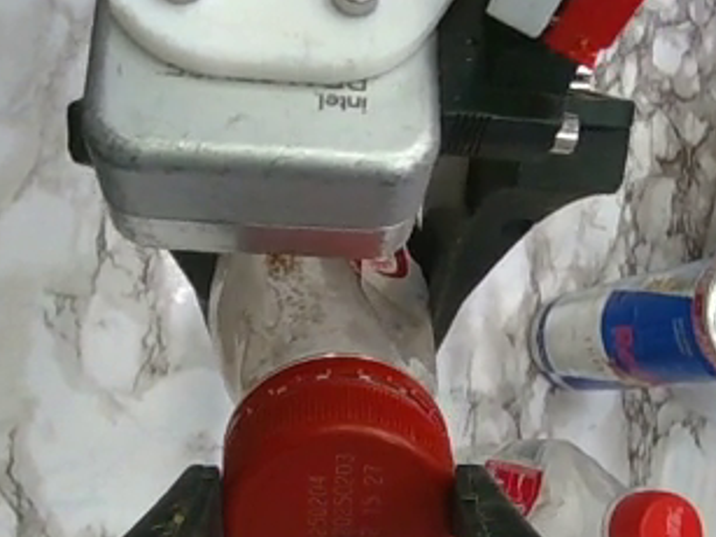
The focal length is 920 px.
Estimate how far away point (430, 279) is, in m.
0.241
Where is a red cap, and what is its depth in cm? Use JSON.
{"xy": [339, 468], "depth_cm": 13.9}
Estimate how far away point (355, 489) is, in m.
0.141
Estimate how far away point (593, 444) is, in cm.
49.2
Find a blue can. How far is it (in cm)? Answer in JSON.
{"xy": [707, 321], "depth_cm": 36.0}
